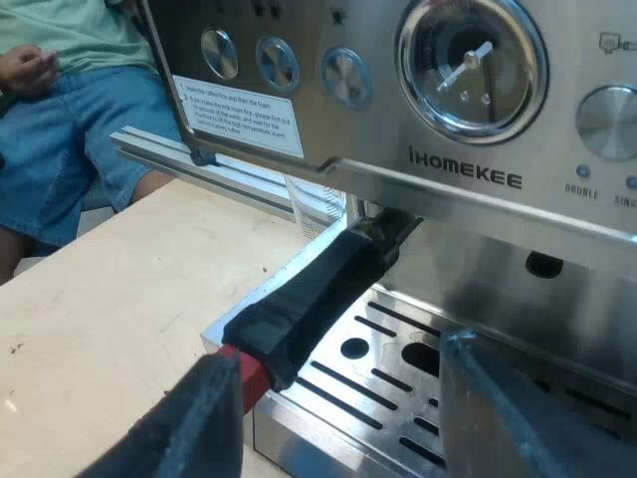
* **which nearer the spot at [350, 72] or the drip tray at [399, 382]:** The spot at [350, 72].
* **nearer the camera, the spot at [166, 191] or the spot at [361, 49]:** The spot at [361, 49].
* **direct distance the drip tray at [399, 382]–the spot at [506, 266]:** 9.4 cm.
